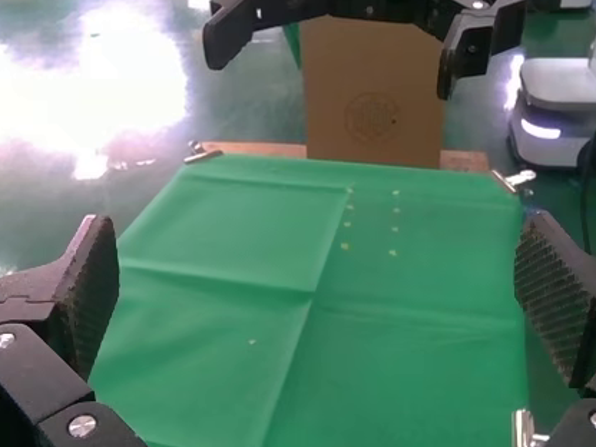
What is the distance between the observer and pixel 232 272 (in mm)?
854

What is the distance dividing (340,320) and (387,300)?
0.240ft

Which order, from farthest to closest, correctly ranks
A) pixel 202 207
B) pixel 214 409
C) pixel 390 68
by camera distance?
pixel 390 68, pixel 202 207, pixel 214 409

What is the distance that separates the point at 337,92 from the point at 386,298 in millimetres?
964

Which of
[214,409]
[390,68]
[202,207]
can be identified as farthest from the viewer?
[390,68]

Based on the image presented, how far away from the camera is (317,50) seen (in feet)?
5.276

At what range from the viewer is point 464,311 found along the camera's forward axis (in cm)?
80.0

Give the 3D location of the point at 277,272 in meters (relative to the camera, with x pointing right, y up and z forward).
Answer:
(-0.029, -0.067, 0.856)

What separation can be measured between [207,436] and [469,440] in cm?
26.9

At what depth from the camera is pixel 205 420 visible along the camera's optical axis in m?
0.659

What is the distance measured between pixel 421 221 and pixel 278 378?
1.216 feet

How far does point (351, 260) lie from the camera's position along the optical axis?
883 mm

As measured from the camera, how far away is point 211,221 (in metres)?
0.946

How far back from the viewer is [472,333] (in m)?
0.771

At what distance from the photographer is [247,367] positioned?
2.357 feet

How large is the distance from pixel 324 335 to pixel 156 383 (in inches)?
8.08

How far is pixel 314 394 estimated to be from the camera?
69.2cm

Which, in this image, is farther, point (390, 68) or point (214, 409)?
point (390, 68)

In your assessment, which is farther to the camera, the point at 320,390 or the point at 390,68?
the point at 390,68

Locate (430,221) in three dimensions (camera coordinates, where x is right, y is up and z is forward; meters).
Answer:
(0.200, 0.004, 0.956)

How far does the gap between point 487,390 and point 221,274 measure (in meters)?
0.365

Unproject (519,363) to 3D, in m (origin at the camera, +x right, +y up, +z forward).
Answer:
(0.254, -0.160, 0.732)

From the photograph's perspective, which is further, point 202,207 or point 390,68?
point 390,68
